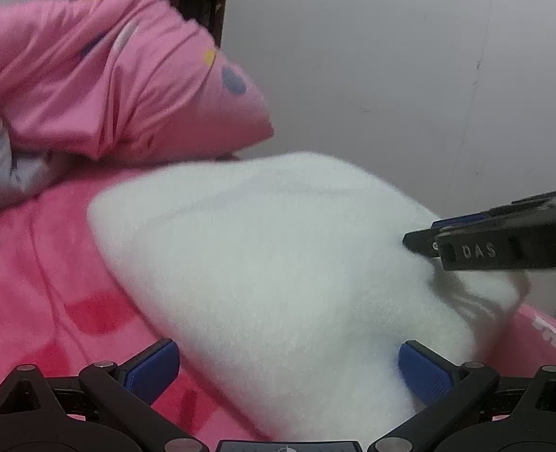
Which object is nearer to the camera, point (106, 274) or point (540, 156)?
point (106, 274)

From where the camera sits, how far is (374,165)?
1087 millimetres

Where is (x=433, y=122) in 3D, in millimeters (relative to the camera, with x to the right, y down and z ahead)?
(429, -297, 909)

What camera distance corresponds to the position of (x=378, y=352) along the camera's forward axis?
0.137 meters

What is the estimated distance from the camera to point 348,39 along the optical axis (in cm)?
103.2

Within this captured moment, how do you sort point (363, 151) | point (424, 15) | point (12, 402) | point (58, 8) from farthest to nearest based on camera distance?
point (363, 151) > point (424, 15) > point (58, 8) > point (12, 402)

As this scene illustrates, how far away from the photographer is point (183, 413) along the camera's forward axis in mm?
152

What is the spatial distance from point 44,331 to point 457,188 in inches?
38.61

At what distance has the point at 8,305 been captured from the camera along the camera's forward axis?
0.629ft

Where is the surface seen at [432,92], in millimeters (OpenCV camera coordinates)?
(424, -383, 888)

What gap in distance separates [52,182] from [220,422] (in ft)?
1.143

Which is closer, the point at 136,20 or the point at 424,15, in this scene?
the point at 136,20

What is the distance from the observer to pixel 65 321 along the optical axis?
192 millimetres

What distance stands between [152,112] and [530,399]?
16.38 inches

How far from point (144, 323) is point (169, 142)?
27.0 cm

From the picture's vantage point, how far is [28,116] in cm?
31.2

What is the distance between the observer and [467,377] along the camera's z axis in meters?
0.083

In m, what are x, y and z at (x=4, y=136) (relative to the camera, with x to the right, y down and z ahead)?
(-0.296, -0.106, 0.297)

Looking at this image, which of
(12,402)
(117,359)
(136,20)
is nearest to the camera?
(12,402)

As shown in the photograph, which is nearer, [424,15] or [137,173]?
[137,173]

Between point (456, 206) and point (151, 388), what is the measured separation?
97.9cm

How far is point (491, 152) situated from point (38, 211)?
95.8 cm

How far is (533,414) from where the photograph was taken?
0.056 meters
